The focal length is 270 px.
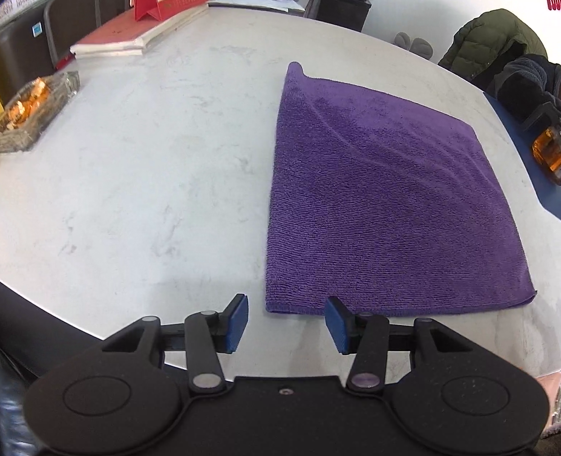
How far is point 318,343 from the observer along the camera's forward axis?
0.560ft

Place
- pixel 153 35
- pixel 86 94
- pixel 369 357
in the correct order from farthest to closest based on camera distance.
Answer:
1. pixel 153 35
2. pixel 86 94
3. pixel 369 357

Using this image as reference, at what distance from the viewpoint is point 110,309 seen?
158 millimetres

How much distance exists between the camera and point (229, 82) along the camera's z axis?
299 mm

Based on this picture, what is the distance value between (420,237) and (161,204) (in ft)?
0.745

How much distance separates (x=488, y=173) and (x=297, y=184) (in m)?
0.296

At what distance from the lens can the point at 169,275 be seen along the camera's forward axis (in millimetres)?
178

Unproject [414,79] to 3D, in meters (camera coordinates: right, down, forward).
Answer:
(0.248, -0.283, 0.403)

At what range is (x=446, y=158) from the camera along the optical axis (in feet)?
0.945

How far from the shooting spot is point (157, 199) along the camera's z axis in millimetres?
206

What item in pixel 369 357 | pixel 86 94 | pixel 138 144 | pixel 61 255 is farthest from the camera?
pixel 86 94

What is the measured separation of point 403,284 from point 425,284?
0.024m

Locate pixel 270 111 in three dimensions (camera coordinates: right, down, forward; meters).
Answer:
(-0.012, -0.130, 0.278)

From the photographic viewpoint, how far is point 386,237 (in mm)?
214

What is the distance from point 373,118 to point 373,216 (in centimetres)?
14.9

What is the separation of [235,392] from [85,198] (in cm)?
22.9

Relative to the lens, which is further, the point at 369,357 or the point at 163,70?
the point at 163,70

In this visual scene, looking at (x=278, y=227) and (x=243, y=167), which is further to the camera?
(x=243, y=167)

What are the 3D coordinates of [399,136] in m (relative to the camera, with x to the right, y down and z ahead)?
(0.141, -0.111, 0.287)

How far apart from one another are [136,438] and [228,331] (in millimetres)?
60

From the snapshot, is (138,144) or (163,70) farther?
(163,70)

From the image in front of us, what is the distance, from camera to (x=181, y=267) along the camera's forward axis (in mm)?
183

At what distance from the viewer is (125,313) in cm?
15.9
